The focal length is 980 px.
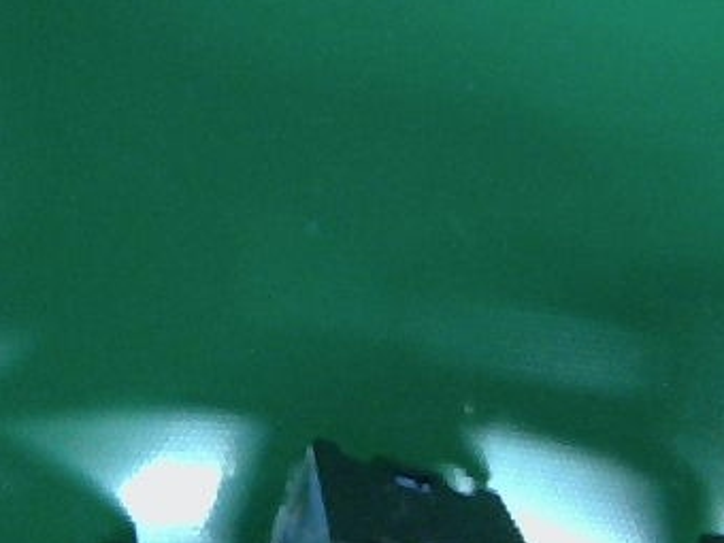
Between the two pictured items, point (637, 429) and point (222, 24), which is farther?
point (637, 429)

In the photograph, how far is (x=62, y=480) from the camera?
13.3cm

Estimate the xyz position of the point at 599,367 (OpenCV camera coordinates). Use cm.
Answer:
(3.4, 1.4, 14.1)

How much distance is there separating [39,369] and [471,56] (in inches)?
2.74

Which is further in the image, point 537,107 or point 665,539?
point 665,539

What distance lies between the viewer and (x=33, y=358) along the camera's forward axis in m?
0.128

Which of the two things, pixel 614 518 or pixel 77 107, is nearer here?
pixel 77 107

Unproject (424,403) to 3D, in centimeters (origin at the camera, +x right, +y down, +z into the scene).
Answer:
(0.9, 1.8, 13.8)

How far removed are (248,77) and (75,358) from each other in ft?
0.141

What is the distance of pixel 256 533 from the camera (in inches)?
5.51

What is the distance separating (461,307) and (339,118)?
1.22 inches

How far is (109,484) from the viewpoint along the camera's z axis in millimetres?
135

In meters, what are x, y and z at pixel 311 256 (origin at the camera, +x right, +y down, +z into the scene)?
(-0.007, -0.002, 0.131)

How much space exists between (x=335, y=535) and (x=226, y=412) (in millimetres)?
24

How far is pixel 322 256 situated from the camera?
0.131m

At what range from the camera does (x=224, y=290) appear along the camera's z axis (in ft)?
0.426

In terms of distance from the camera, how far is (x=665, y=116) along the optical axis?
5.27 inches

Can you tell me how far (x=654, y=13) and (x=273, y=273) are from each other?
0.061m

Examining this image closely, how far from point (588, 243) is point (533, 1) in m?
0.034

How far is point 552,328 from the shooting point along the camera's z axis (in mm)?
138

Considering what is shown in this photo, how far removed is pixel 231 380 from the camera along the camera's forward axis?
0.436 feet
